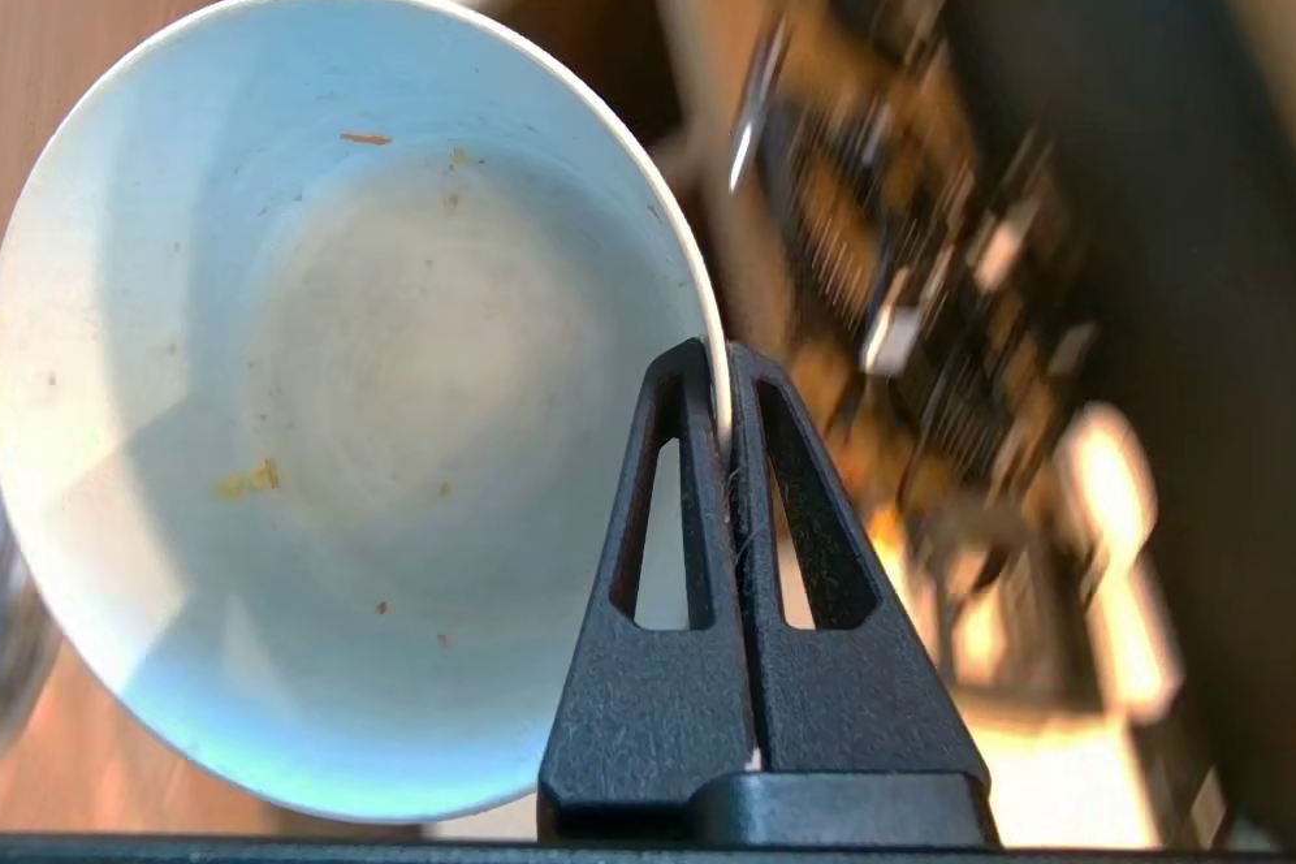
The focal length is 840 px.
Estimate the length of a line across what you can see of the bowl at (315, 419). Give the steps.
True span ≈ 12.4 cm
Opposite edges: (146, 724), (525, 41)
Apparent span = sqrt((525 - 146)^2 + (724 - 41)^2) = 781 px
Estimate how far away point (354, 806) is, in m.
0.133
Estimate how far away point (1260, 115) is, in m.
0.583
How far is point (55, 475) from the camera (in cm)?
14.4
